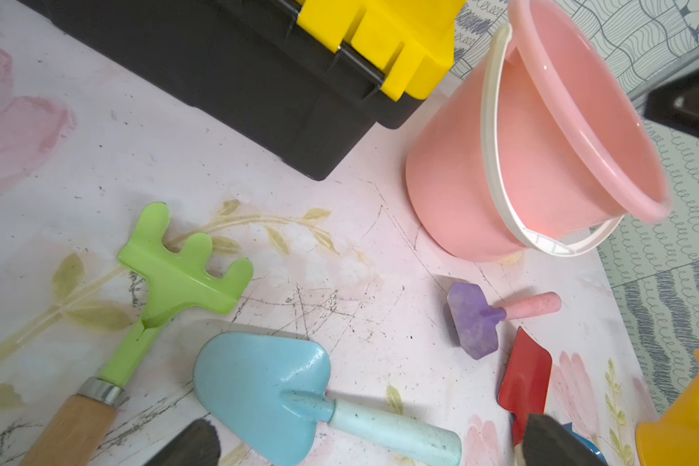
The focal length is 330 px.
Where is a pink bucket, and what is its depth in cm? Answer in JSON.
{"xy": [569, 170], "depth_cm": 24.1}
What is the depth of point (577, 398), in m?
0.423
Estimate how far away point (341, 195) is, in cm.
31.9
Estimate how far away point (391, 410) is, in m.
0.265
